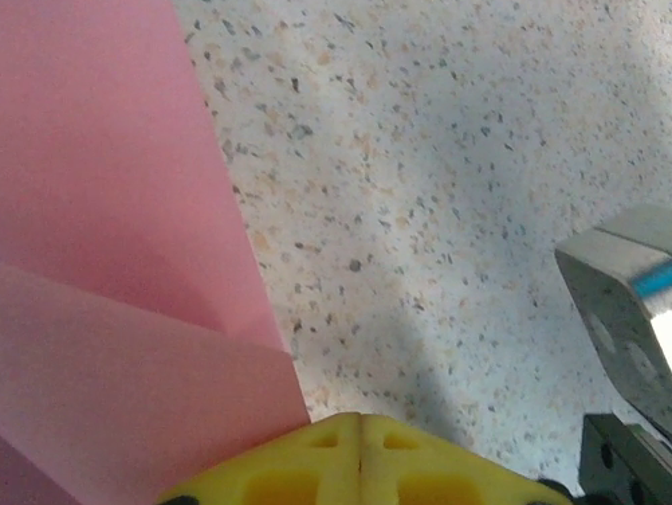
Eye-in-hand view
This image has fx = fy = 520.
Operator: How much more distant from the viewpoint is the spot at [350, 208] than the spot at [275, 421]?
(A) 49 millimeters (B) 25 millimeters
Robot: A
Operator: Looking at this photo, what's the depth of the spot at [565, 143]?
(A) 767 millimeters (B) 197 millimeters (C) 389 millimeters
Robot: B
Operator: Is the spot at [366, 161] at a shallower depth than the pink paper plane near [71, 267]?
(A) No (B) Yes
Robot: A
Operator: what is distance of the spot at [530, 302] to the camera
(A) 545 millimeters (B) 176 millimeters (C) 959 millimeters (D) 310 millimeters
Robot: B
Operator: How far into the scene is the spot at [297, 447], counting from the camera?
(A) 78 millimeters (B) 143 millimeters
Robot: A
Operator: how far is it the pink paper plane near [71, 267] to the spot at [275, 421]
(A) 48 millimeters (B) 74 millimeters
Robot: A
Operator: In three-dimensional space, how far apart are the spot at [530, 302] and the spot at [385, 492]?
(A) 229 millimeters (B) 70 millimeters (C) 126 millimeters (D) 415 millimeters
Robot: C
